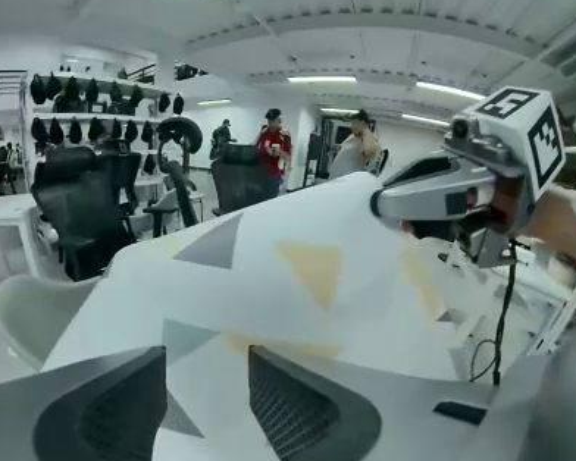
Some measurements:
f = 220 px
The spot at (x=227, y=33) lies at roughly 264 cm from the camera.
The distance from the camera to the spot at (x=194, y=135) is 69 cm.
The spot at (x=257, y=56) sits 354 cm from the camera.
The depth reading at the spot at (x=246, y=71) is 429 cm.
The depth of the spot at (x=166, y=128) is 68 cm.
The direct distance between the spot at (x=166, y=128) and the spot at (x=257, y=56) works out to 404 cm.
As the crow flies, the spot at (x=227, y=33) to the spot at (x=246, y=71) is 174 cm.
